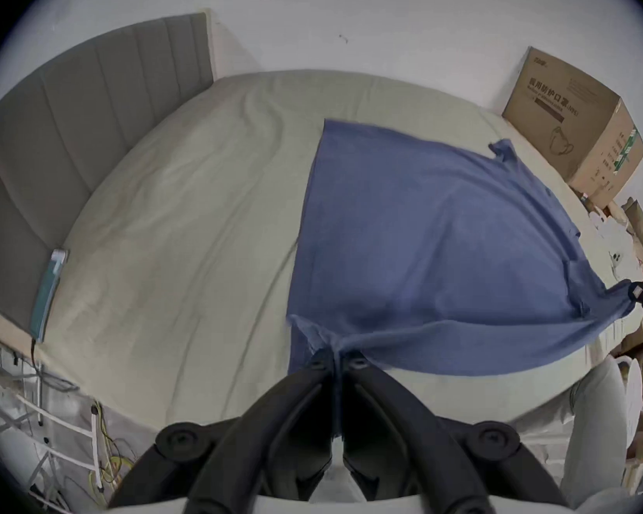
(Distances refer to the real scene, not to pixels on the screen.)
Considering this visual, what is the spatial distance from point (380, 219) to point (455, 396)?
8.59 inches

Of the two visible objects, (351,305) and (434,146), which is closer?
(351,305)

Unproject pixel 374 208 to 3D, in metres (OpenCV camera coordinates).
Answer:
(0.069, -0.064, 0.279)

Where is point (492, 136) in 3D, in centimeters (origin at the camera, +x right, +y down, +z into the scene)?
(55.2, -40.0, 50.8)

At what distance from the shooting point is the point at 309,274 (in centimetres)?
22.4

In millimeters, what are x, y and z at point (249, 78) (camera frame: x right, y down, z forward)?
(-309, -732, 688)

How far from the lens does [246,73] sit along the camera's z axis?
0.759 metres

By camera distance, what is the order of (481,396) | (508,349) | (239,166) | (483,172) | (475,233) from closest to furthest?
(481,396), (508,349), (475,233), (239,166), (483,172)

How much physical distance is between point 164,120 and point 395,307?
76.6 cm

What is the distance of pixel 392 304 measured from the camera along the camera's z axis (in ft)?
0.683

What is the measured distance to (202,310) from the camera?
197mm

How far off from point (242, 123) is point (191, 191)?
0.750 ft

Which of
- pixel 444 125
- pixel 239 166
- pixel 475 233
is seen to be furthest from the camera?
pixel 444 125

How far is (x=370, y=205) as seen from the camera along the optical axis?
0.281 meters

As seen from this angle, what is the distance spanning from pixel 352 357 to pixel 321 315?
4.29 inches

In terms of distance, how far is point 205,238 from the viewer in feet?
0.802

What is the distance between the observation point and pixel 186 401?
0.149 metres

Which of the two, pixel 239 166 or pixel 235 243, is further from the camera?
pixel 239 166

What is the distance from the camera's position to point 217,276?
0.218m

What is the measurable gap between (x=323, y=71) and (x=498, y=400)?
3.735 feet

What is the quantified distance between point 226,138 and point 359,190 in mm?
291

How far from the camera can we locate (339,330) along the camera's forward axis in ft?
0.634

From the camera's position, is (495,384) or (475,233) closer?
(495,384)
